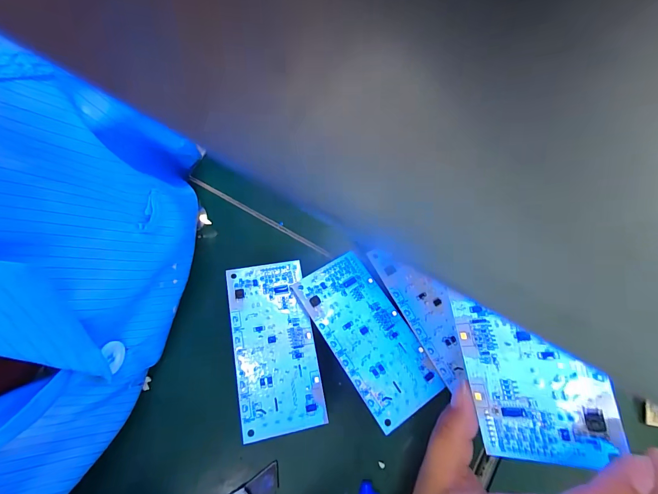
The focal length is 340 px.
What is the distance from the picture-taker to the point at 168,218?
0.212m

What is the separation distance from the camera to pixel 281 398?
0.738 ft

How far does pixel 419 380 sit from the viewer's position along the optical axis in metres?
0.227

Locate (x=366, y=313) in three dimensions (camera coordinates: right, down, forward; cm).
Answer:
(2.7, 4.8, 24.2)

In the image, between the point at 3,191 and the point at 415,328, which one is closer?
the point at 3,191

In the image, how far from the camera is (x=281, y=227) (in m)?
0.279

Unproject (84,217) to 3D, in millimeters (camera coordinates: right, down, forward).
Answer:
(-128, -15, 177)

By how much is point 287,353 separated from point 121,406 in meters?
0.114

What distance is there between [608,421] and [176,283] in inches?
9.68

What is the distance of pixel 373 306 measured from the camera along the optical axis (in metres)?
0.245

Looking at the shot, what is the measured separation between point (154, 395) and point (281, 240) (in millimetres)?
148

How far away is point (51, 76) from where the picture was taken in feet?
0.470

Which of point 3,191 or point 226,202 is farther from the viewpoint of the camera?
point 226,202

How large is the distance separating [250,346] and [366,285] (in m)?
0.093

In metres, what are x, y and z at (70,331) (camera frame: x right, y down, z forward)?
(-0.128, 0.042, 0.168)

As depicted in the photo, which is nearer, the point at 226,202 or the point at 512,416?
the point at 512,416

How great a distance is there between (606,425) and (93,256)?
0.832 feet

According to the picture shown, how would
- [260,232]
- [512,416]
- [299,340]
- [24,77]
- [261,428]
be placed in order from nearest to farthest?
[24,77], [512,416], [261,428], [299,340], [260,232]

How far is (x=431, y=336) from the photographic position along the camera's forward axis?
0.233 m

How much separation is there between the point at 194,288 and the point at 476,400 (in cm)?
20.9

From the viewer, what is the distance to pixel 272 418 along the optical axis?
22.0cm

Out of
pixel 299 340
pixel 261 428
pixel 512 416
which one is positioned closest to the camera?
pixel 512 416

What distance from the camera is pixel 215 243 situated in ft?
0.910
